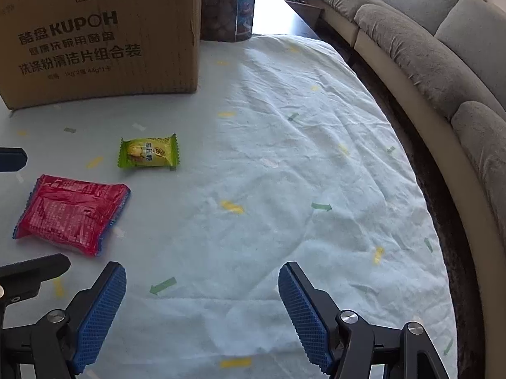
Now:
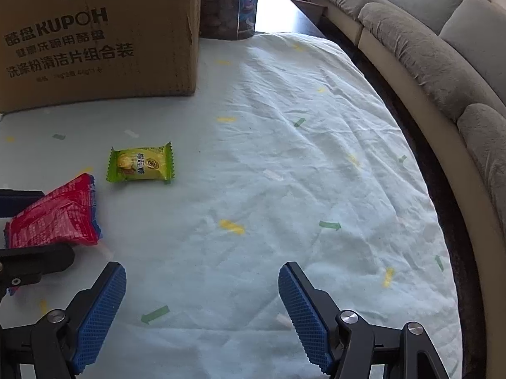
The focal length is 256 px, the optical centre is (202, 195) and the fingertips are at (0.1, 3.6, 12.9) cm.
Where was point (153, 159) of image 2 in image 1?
[160, 148]
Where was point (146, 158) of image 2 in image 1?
[153, 146]
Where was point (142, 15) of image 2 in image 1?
[149, 19]
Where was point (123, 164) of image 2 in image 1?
[132, 152]
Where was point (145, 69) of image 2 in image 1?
[151, 68]
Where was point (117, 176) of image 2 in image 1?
[127, 163]
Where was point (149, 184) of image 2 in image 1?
[156, 170]
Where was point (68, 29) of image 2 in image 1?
[81, 30]
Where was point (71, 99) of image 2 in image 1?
[80, 96]
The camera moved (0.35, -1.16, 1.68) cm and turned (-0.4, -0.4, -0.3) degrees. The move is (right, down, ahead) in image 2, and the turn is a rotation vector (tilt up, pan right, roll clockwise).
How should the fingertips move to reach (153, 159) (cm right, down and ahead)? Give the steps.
Same point in image 1: (160, 148)
Lens distortion: small
Without the rotation = (160, 148) rotated by (0.4, 0.4, 0.3) degrees = (162, 146)
Disparity in y = 146 - 159 = -13 px
Pixels from centre = 146 - 195 = -49 px
Depth = (focal length * move down - pixels from centre * move ahead) / disparity = (256 * (-1.16) - (-49) * 1.68) / (-13) = (-296.96 - (-82.32)) / (-13) = -214.64 / (-13) = 16.5 cm
Right of the camera = (x - centre x) * depth / focal length = (153 - 202) * 16.5 / 256 = -3.2 cm
Down from the camera = (y - centre y) * depth / focal length = (159 - 195) * 16.5 / 256 = -2.3 cm
From the fingertips = (right, down, depth) - fingertips = (-3.2, -2.3, 16.5) - (0.1, 3.6, 12.9) = (-3.3, -5.9, 3.6) cm
Would closing now pinch that exact spot? no
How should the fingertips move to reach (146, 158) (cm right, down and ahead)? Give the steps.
Same point in image 1: (153, 146)
Lens distortion: small
Without the rotation = (153, 146) rotated by (0.4, 0.4, 0.3) degrees = (155, 144)
Disparity in y = 144 - 158 = -14 px
Pixels from centre = 144 - 195 = -51 px
Depth = (focal length * move down - pixels from centre * move ahead) / disparity = (256 * (-1.16) - (-51) * 1.68) / (-14) = (-296.96 - (-85.68)) / (-14) = -211.28 / (-14) = 15.1 cm
Right of the camera = (x - centre x) * depth / focal length = (146 - 202) * 15.1 / 256 = -3.3 cm
Down from the camera = (y - centre y) * depth / focal length = (158 - 195) * 15.1 / 256 = -2.2 cm
From the fingertips = (right, down, depth) - fingertips = (-3.3, -2.2, 15.1) - (0.1, 3.6, 12.9) = (-3.4, -5.8, 2.2) cm
Would closing now pinch that exact spot? no
